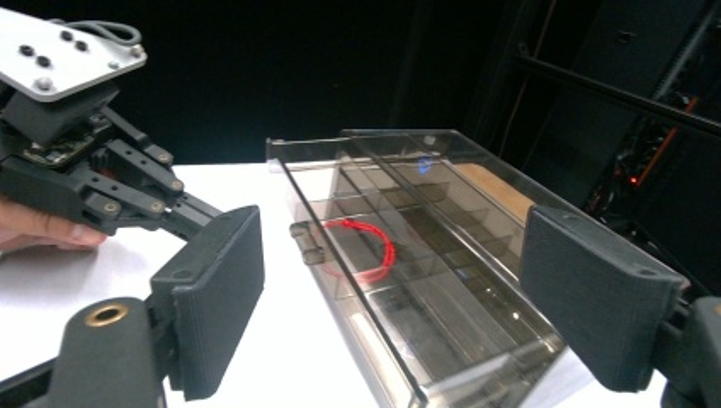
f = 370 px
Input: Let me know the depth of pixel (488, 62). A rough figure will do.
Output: I'd say 131 cm.
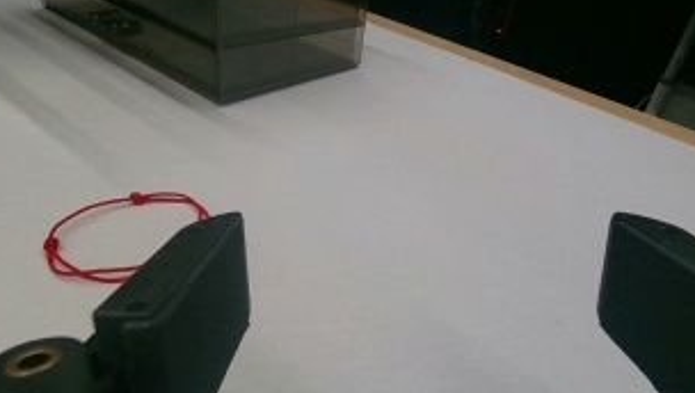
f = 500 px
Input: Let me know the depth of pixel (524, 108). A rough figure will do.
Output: I'd say 37 cm.
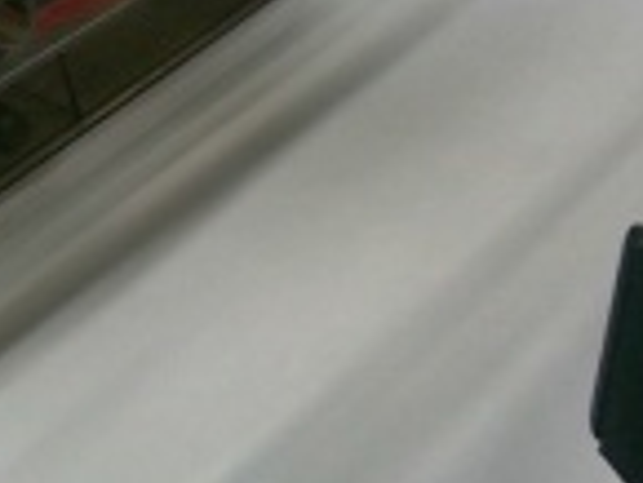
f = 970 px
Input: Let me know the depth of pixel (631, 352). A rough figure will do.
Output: I'd say 11 cm.
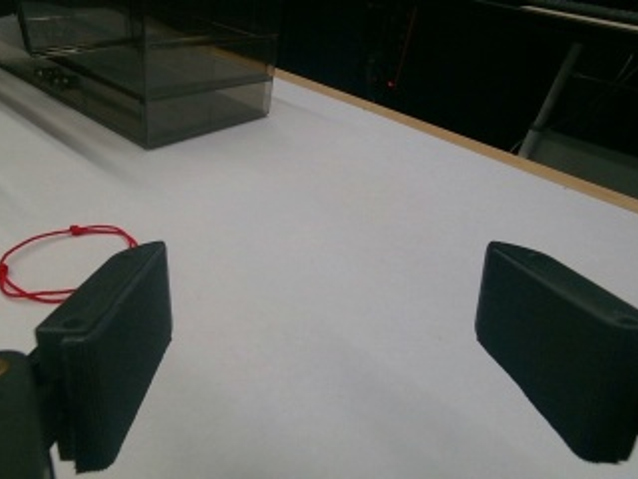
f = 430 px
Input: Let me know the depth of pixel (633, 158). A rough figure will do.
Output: I'd say 152 cm.
